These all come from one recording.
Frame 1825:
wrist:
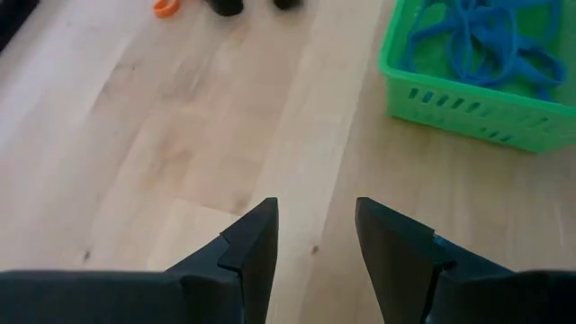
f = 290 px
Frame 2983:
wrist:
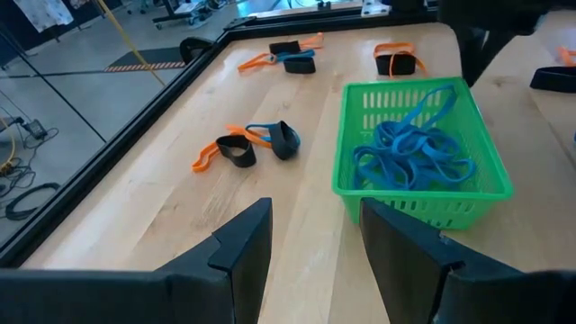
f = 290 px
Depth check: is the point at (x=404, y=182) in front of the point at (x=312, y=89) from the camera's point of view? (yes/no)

Yes.

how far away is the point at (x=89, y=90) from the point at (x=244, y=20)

302.1 centimeters.

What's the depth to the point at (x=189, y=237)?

27.0 centimeters.

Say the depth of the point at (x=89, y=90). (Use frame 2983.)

293.9 centimeters.

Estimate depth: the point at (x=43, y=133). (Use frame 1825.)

21.2 centimeters.

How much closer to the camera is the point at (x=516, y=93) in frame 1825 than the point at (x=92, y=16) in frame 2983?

469.6 centimeters.

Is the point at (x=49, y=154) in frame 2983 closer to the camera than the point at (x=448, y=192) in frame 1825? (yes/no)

No.

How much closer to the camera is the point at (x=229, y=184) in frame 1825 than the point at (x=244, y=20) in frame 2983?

47.9 centimeters.

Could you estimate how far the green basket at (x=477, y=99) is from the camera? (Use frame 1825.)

12.8 centimeters.

